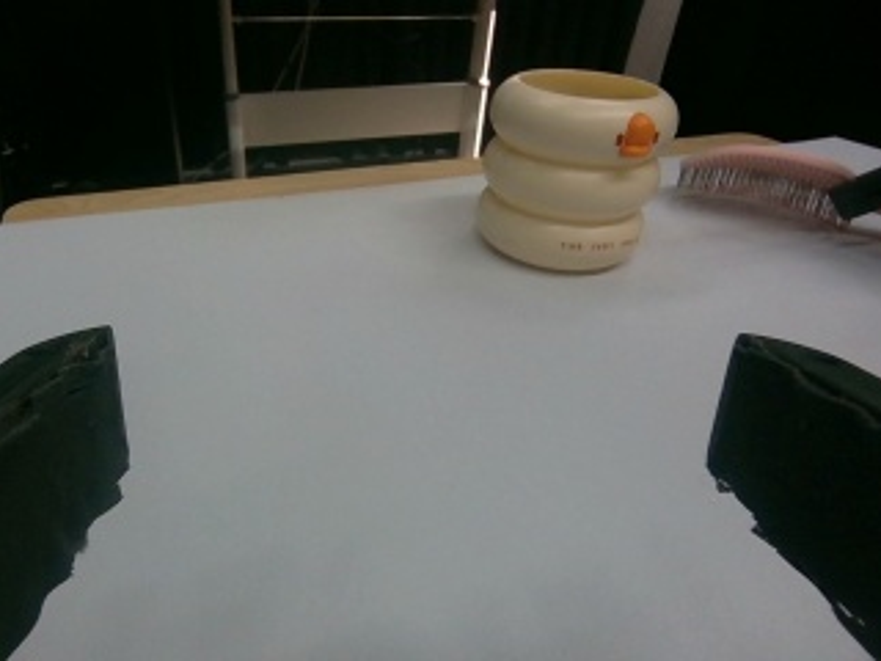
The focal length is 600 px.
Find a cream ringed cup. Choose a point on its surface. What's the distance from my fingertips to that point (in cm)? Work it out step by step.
Where the fingertips would meet: pixel (411, 370), depth: about 11.4 cm
Cream ringed cup: pixel (574, 174), depth: about 32.3 cm
Forward = object depth - fingertip depth = 32.3 - 11.4 = 20.9 cm
Right of the fingertips: about 10.6 cm
Down from the fingertips: about -9.2 cm
Distance = sqrt(forward^2 + right^2 + down^2) = sqrt(20.9^2 + 10.6^2 + (-9.2)^2) = 25.2 cm
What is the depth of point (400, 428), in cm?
24.5
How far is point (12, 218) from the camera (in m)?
0.453
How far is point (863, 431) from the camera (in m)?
0.066
